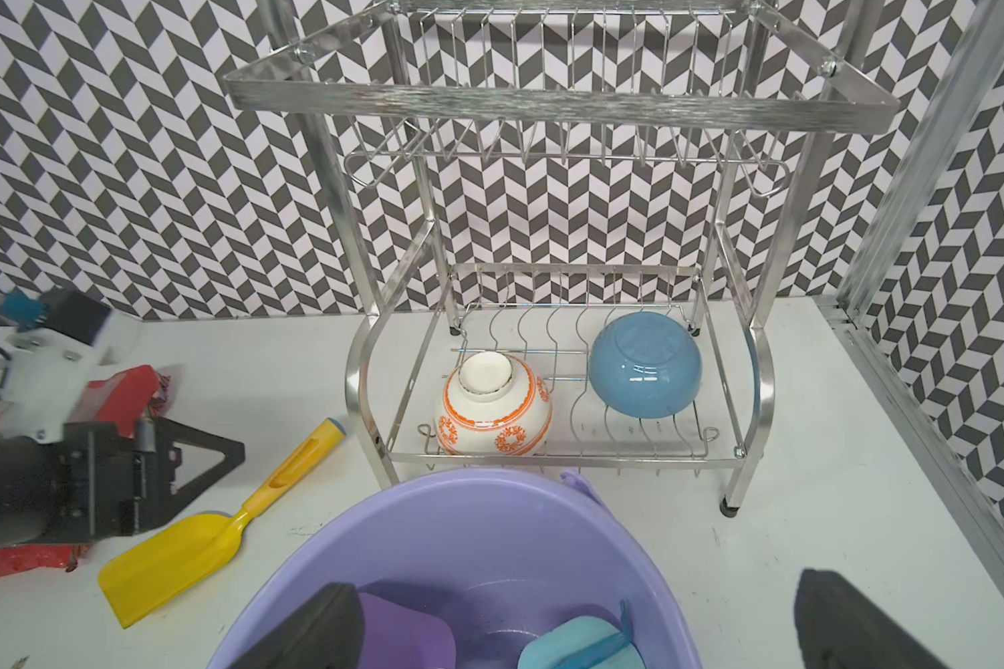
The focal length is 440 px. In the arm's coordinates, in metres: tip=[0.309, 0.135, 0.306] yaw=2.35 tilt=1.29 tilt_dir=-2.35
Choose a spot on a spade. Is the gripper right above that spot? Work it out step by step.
Spade: at (178, 566)
Spot straight below the gripper: below the image
Gap right in the image ≈ -0.328 m
Gap up in the image ≈ 0.117 m
Image right, in the arm's axes = (cos(yaw), sin(yaw)) = (cos(2.35), sin(2.35)) = (-0.703, 0.711)
Image up, in the arm's axes = (-sin(yaw), cos(yaw)) = (-0.711, -0.703)
Move = gap right × image right + gap up × image up = -0.328 × (-0.703, 0.711) + 0.117 × (-0.711, -0.703) = (0.147, -0.315) m
New position = tip + move = (0.309, 0.135) + (0.147, -0.315) = (0.456, -0.180) m
Length of the move = √(0.147² + (-0.315)²) = 0.348 m
Lined up (within 0.02 m)? 0.348 ≥ 0.02, so no
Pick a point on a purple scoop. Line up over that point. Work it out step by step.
Purple scoop: at (402, 642)
Spot straight below the gripper: below the image
Gap right in the image ≈ -0.093 m
Gap up in the image ≈ 0.041 m
Image right, in the arm's axes = (cos(yaw), sin(yaw)) = (cos(2.35), sin(2.35)) = (-0.703, 0.711)
Image up, in the arm's axes = (-sin(yaw), cos(yaw)) = (-0.711, -0.703)
Move = gap right × image right + gap up × image up = -0.093 × (-0.703, 0.711) + 0.041 × (-0.711, -0.703) = (0.036, -0.095) m
New position = tip + move = (0.309, 0.135) + (0.036, -0.095) = (0.345, 0.040) m
Length of the move = √(0.036² + (-0.095)²) = 0.102 m
Lined up before moving (within 0.02 m)? 0.102 ≥ 0.02, so no
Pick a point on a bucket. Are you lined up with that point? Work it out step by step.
Bucket: at (472, 489)
Spot straight below the gripper: below the image
Gap right in the image ≈ -0.051 m
Gap up in the image ≈ 0.095 m
Image right, in the arm's axes = (cos(yaw), sin(yaw)) = (cos(2.35), sin(2.35)) = (-0.703, 0.711)
Image up, in the arm's axes = (-sin(yaw), cos(yaw)) = (-0.711, -0.703)
Move = gap right × image right + gap up × image up = -0.051 × (-0.703, 0.711) + 0.095 × (-0.711, -0.703) = (-0.032, -0.103) m
New position = tip + move = (0.309, 0.135) + (-0.032, -0.103) = (0.277, 0.032) m
Length of the move = √((-0.032)² + (-0.103)²) = 0.108 m
Lined up (within 0.02 m)? 0.108 ≥ 0.02, so no
